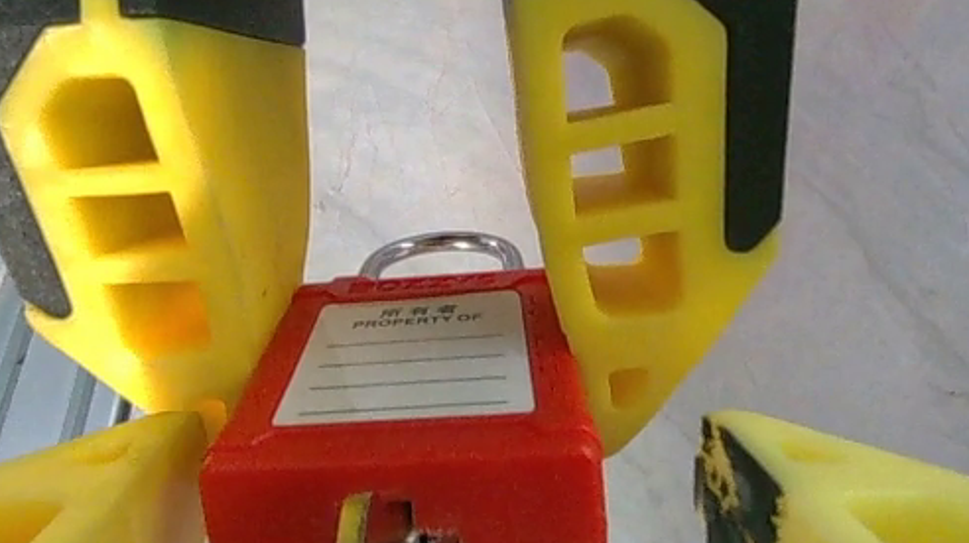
1. what depth is the padlock at (404, 469) at
No need to be exact.
7 cm
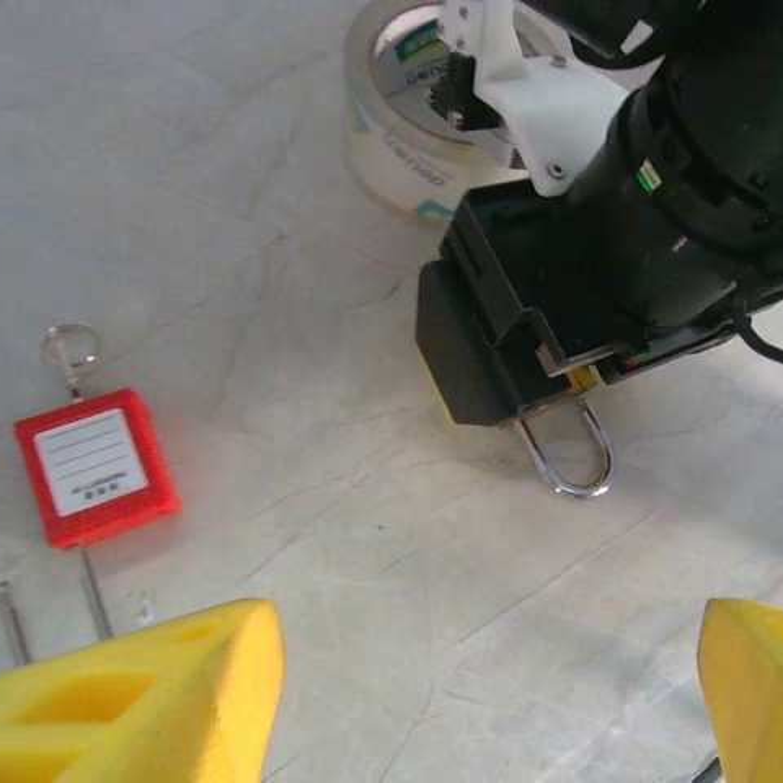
2. what depth is the tape roll at (410, 159) at
No need to be exact.
27 cm
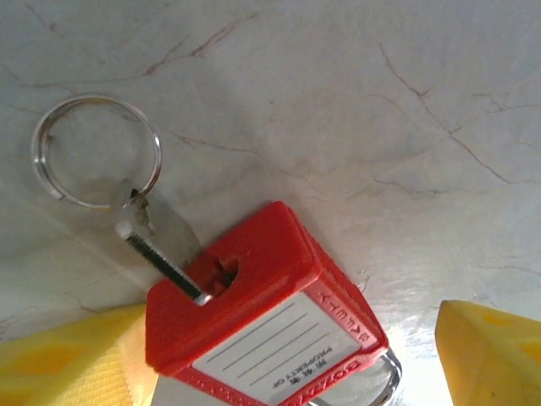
3. what depth is the red padlock at (287, 327) at
No need to be exact.
8 cm
